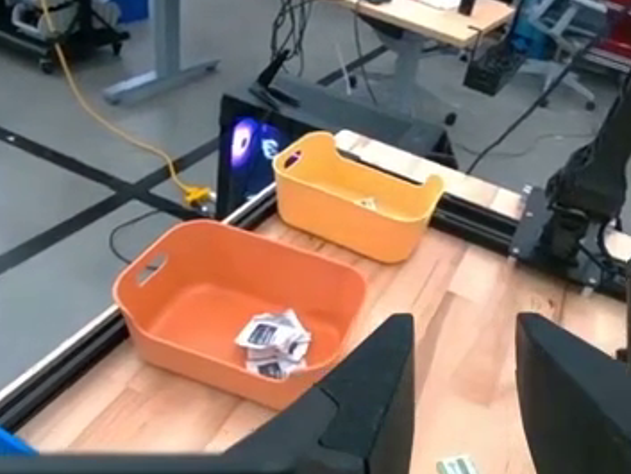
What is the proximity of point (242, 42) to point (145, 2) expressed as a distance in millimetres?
548

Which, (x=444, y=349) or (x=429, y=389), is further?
(x=444, y=349)

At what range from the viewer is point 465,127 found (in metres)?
3.11

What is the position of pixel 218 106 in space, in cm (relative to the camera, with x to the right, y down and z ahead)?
(-44.3, -62.2, 288.1)

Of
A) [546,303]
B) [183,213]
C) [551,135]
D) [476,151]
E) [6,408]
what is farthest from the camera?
[551,135]

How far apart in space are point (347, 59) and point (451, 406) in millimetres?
3066

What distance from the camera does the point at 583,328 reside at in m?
0.66

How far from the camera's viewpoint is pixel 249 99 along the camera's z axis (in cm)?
143.8

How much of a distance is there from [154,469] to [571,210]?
0.74m

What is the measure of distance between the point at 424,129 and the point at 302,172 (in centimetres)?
73.4

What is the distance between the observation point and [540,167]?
2887 mm

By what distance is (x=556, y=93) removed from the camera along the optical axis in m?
3.74

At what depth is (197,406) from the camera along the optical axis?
524mm

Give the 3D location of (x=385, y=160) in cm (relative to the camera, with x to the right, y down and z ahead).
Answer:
(11.4, -12.3, 92.8)

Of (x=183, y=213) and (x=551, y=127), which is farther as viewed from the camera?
(x=551, y=127)

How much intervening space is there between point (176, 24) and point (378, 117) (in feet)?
5.83

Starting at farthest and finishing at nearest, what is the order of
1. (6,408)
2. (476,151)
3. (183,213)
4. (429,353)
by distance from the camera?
1. (476,151)
2. (183,213)
3. (429,353)
4. (6,408)

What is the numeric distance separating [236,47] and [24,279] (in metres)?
2.11

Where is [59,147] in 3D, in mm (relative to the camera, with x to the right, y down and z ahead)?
(-959, -342, 2408)

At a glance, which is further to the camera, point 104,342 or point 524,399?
point 104,342

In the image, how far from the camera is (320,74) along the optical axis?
3.17 metres

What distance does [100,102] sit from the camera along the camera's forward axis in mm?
2733

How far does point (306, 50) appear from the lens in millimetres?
3375
